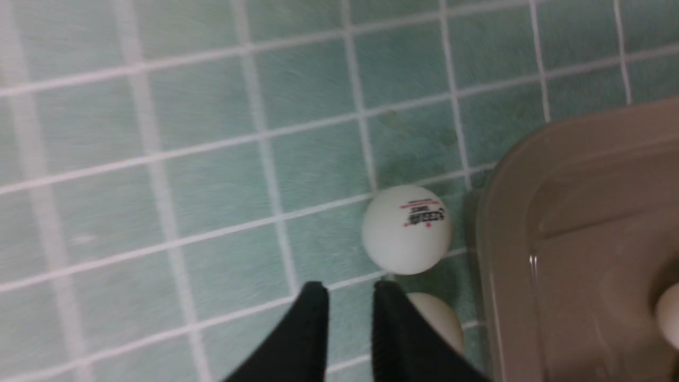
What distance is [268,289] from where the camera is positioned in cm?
23.5

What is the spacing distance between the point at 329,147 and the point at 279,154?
0.025 metres

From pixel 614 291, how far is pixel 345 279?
0.489 ft

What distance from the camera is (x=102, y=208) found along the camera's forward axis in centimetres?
22.1

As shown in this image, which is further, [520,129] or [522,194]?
[520,129]

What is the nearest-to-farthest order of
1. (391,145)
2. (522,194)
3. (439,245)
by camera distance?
(522,194), (439,245), (391,145)

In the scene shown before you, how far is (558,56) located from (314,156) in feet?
0.457

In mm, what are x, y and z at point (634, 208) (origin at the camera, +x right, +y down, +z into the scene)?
(159, 6, 263)

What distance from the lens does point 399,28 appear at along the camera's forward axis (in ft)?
0.787

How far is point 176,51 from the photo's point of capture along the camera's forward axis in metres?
0.224

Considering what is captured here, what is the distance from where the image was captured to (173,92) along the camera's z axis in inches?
8.84

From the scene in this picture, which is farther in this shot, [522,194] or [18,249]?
[18,249]

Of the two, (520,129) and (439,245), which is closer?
(439,245)

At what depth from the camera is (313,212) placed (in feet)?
0.777

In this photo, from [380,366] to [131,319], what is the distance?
16.2 cm

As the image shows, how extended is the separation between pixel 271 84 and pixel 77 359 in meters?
0.156

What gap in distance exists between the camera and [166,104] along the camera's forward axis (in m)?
0.224

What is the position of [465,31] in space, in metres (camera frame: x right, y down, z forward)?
(0.063, -0.085, 0.245)

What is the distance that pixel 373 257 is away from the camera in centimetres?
21.6

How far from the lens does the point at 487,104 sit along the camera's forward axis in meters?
0.249

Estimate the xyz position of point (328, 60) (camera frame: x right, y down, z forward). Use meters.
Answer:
(-0.007, -0.067, 0.235)

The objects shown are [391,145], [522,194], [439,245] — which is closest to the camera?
[522,194]

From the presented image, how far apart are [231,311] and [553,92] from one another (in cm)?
20.0
